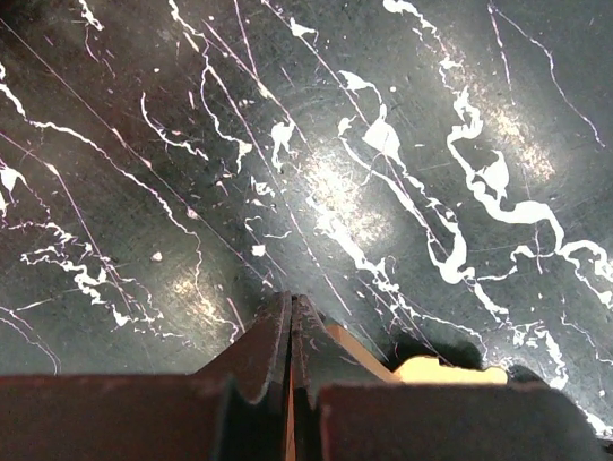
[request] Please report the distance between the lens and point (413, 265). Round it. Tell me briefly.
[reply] The depth of point (413, 265) is 9 inches.
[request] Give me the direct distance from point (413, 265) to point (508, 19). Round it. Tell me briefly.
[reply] Point (413, 265) and point (508, 19) are 5 inches apart.
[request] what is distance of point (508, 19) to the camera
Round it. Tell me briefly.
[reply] Point (508, 19) lies at roughly 8 inches from the camera.
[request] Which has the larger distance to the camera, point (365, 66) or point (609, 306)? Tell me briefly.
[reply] When point (365, 66) and point (609, 306) are compared by camera distance, the farther is point (609, 306).
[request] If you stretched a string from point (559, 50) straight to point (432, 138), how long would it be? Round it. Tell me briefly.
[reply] Straight-line distance, point (559, 50) to point (432, 138): 3 inches.
